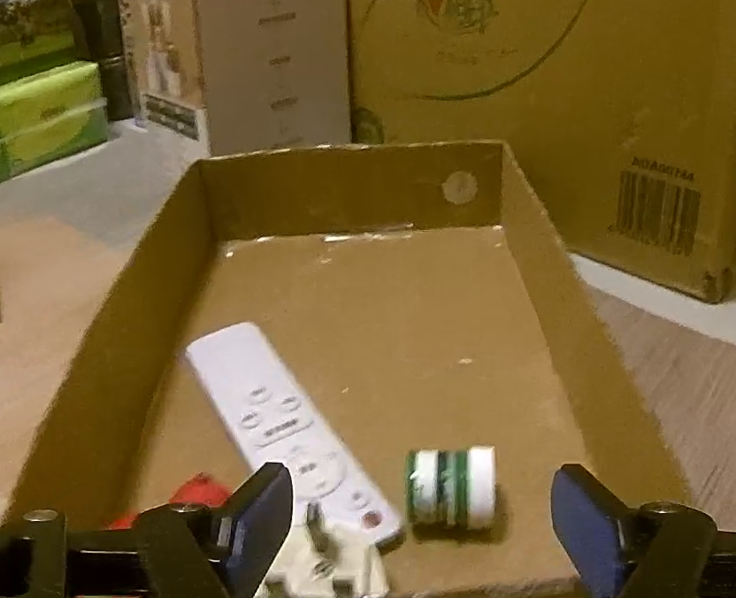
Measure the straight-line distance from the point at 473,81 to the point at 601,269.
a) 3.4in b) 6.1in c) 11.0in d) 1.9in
b
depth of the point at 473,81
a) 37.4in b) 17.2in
b
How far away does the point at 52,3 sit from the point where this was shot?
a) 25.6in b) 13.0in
a
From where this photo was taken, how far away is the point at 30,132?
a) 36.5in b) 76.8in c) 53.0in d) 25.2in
d
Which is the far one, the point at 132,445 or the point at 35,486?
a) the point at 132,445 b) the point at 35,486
a
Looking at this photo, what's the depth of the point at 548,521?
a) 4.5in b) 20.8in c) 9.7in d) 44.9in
c
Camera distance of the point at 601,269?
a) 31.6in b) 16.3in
b
